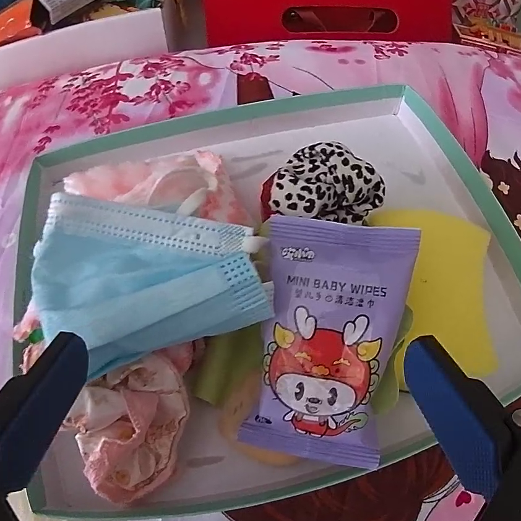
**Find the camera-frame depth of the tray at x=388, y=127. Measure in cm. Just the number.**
28.2

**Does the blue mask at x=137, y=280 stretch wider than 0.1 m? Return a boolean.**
false

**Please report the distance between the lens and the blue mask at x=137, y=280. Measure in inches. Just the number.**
5.3

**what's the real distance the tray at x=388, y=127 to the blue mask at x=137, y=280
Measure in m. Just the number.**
0.236

